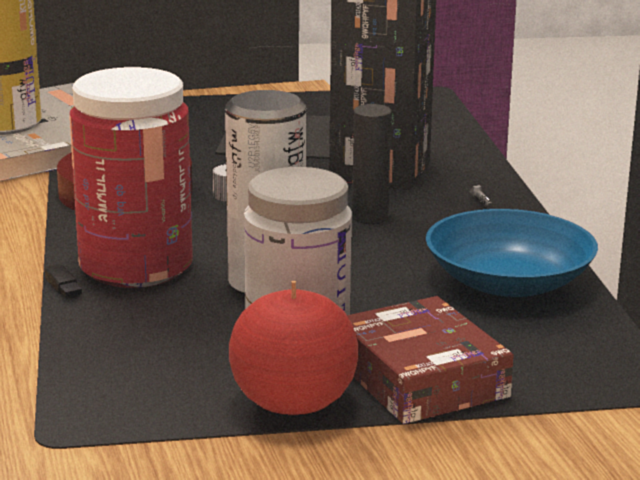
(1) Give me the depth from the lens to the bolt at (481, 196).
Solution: 1.141 m
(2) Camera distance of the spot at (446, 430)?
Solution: 0.829 m
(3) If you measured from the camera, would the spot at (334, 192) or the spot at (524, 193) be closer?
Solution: the spot at (334, 192)
